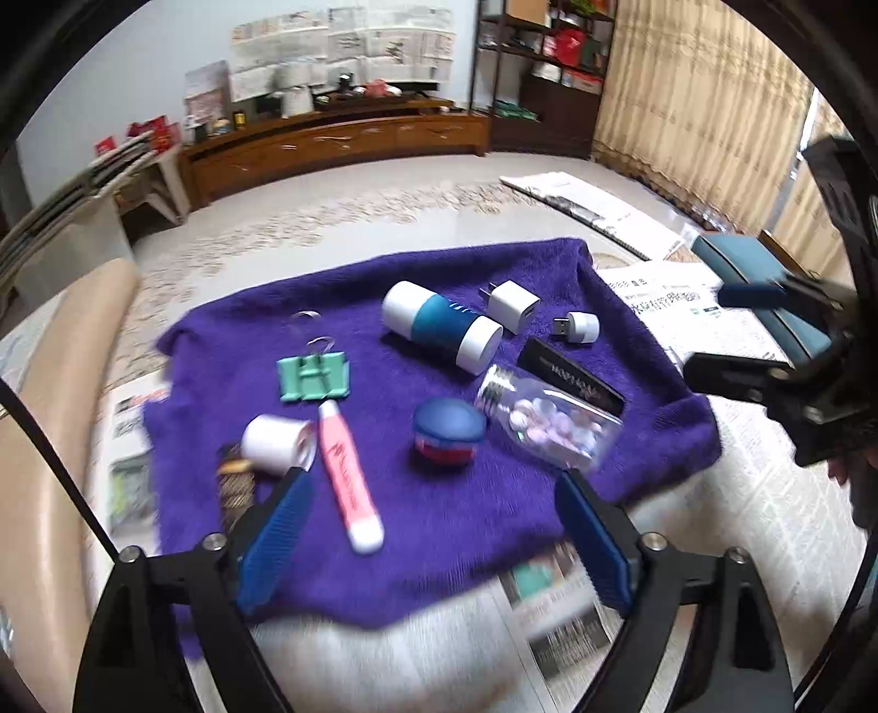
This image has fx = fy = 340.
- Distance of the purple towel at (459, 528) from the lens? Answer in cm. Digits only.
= 16.2
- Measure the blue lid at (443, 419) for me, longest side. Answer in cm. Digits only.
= 3.5
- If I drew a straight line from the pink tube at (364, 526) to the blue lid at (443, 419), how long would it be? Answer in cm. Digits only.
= 6.5
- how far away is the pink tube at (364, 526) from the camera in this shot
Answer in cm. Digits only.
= 15.0
